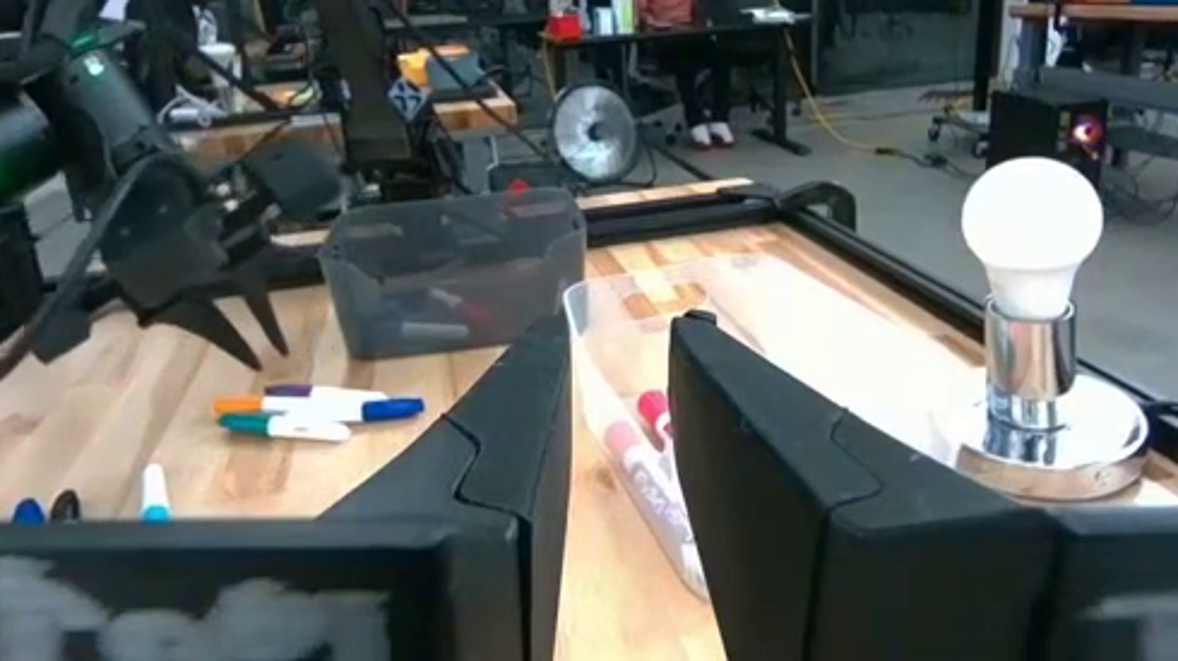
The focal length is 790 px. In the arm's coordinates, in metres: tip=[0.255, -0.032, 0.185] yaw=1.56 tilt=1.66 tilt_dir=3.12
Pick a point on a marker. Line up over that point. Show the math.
Marker: pixel (251, 421)
Going straight down, the gripper lands: below the picture
Offset right in the picture ≈ -0.221 m
Offset up in the picture ≈ 0.334 m
Picture right, in the arm's axes = (cos(yaw), sin(yaw)) = (cos(1.56), sin(1.56)) = (0.011, 1.000)
Picture up, in the arm's axes = (-sin(yaw), cos(yaw)) = (-1.000, 0.011)
Move = offset right × picture right + offset up × picture up = -0.221 × (0.011, 1.000) + 0.334 × (-1.000, 0.011) = (-0.336, -0.217) m
Goal = tip + move = (0.255, -0.032) + (-0.336, -0.217) = (-0.081, -0.249) m
Distance to move = √((-0.336)² + (-0.217)²) = 0.400 m
Lined up already (within 0.02 m)? 0.400 ≥ 0.02, so no
